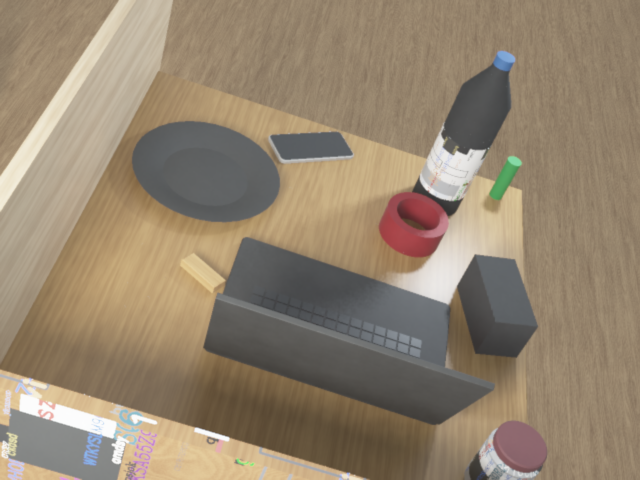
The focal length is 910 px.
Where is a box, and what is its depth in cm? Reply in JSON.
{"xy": [496, 306], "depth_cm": 136.5}
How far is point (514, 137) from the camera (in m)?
3.329
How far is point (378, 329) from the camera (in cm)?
135.5
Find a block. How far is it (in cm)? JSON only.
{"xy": [202, 272], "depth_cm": 133.4}
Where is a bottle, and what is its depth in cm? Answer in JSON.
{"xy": [467, 135], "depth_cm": 148.4}
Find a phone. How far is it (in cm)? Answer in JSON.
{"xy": [310, 147], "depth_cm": 162.7}
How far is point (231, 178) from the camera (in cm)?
151.5
